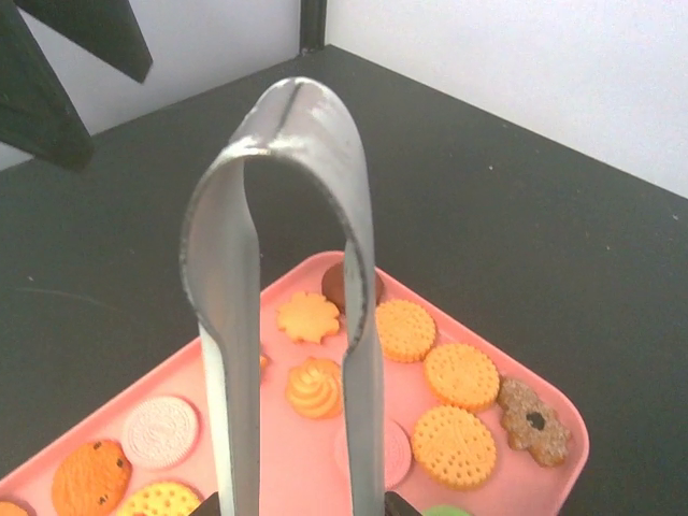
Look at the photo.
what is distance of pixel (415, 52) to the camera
63.3 cm
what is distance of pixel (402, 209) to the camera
43.7 cm
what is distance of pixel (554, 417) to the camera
29.3 cm
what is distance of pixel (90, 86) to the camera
49.8 cm
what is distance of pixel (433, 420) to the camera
28.1 cm
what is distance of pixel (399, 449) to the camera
27.1 cm
